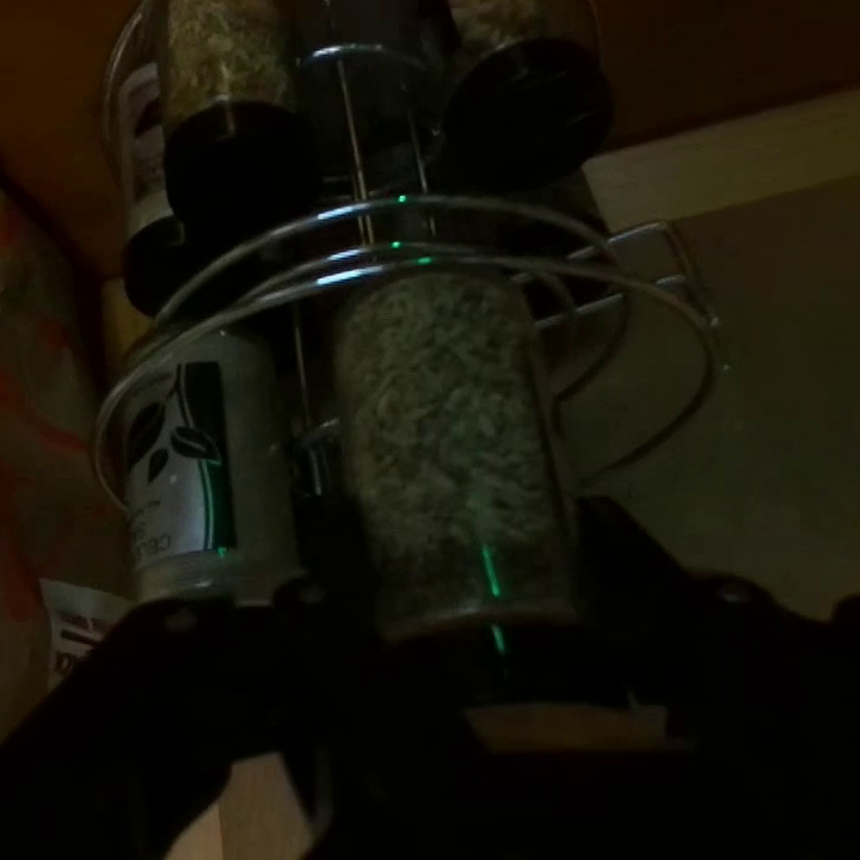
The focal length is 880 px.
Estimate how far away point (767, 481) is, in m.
0.33
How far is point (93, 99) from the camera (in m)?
0.35
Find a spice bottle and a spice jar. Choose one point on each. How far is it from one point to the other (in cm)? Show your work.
Spice bottle: pixel (438, 384), depth ≈ 16.8 cm
Spice jar: pixel (241, 171), depth ≈ 24.8 cm
Difference in the image plane ≈ 7.8 cm
Depth difference = 24.8 - 16.8 = 8.0 cm
Total distance = √(difference in the image plane² + depth difference²) = √(7.8² + 8.0²) = 11.2 cm
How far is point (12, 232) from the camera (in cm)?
35.4
